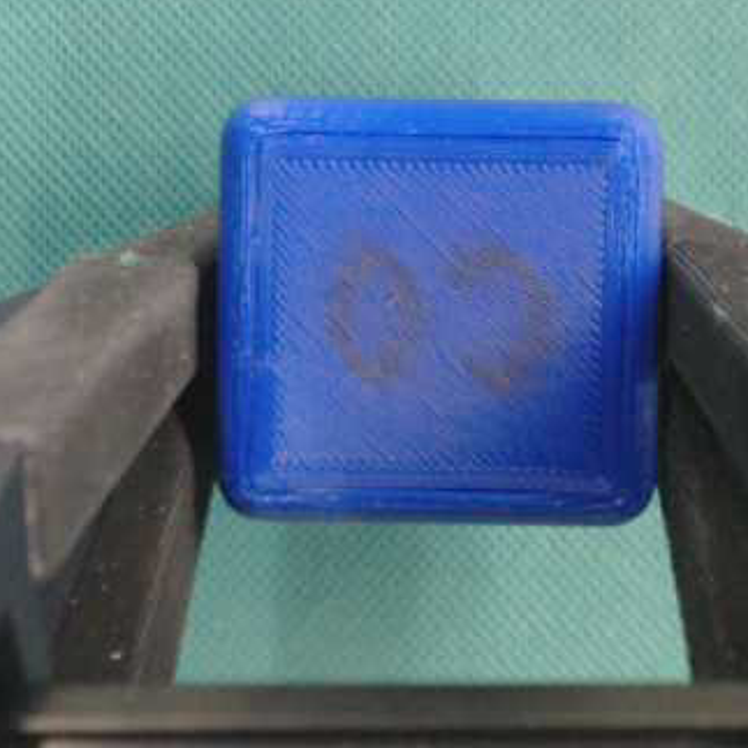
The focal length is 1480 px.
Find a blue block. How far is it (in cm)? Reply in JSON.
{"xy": [436, 309], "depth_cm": 13.1}
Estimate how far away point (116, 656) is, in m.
0.117
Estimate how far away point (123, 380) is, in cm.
11.2
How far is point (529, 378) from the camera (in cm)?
13.1
